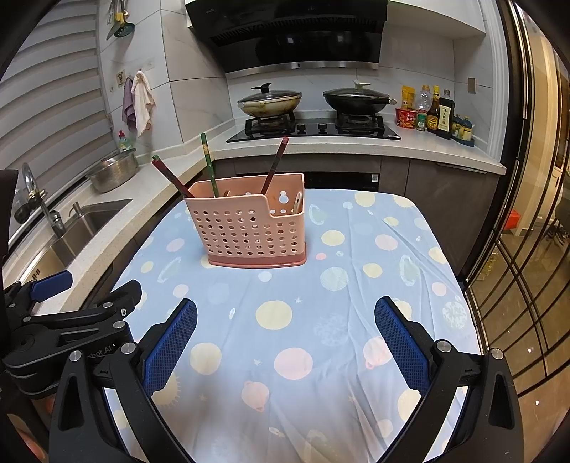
How much is the distance from pixel [381, 280] to pixel [471, 176], in cm? Leave out the unit. 78.2
Find the distance between pixel [237, 117] and the camera. (Unit: cm) Leave out the unit. 124.5
Which sits in front relative to the camera, pixel [269, 370] or pixel [382, 154]? pixel [269, 370]
Which one's further back, pixel [184, 211] or pixel [287, 117]? pixel [287, 117]
Range to pixel [381, 280], in cm? Leave out the unit. 33.2
what is distance of pixel [471, 176] to the camera
(Unit: cm) Leave out the unit. 66.0
